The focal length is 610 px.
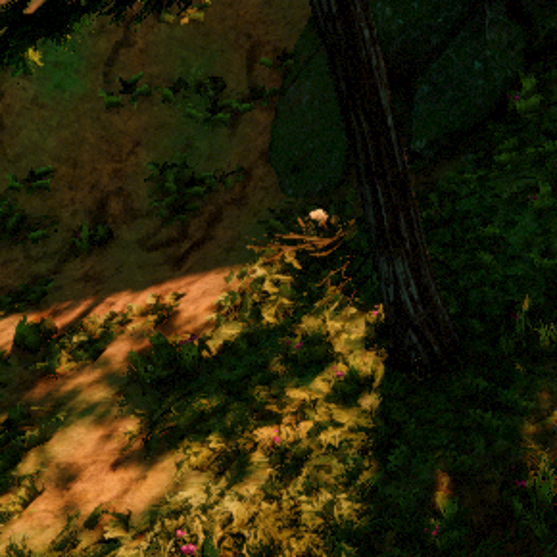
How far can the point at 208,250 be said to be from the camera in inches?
361

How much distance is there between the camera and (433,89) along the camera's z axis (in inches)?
310

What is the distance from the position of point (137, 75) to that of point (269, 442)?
7.53 metres

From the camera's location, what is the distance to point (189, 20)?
34.9ft

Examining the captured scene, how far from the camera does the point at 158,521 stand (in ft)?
16.6

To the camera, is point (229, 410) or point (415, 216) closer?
point (415, 216)

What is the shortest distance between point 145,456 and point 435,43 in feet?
19.5

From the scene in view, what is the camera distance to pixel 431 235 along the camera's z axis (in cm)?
719

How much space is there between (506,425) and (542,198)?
9.46 ft

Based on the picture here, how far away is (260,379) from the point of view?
6.29 m

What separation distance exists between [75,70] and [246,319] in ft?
20.1

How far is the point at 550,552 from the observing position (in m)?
3.81

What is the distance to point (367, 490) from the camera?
4.66m

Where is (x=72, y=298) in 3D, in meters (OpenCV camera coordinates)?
(-2.70, 0.21, 9.22)

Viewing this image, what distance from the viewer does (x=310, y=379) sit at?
6.12 m

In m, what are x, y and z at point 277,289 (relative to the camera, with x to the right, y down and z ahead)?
(0.05, 0.10, 7.73)

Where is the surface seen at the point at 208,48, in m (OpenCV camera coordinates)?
(-1.12, -3.92, 10.51)

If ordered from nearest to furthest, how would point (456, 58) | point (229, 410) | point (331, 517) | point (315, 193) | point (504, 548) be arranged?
point (504, 548)
point (331, 517)
point (229, 410)
point (456, 58)
point (315, 193)

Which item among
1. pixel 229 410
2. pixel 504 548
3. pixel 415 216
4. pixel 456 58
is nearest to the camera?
pixel 504 548

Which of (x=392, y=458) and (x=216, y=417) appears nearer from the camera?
(x=392, y=458)

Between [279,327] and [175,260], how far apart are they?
9.25 ft

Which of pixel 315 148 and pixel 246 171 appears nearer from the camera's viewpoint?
pixel 315 148

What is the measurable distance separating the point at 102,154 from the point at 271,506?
7580 mm
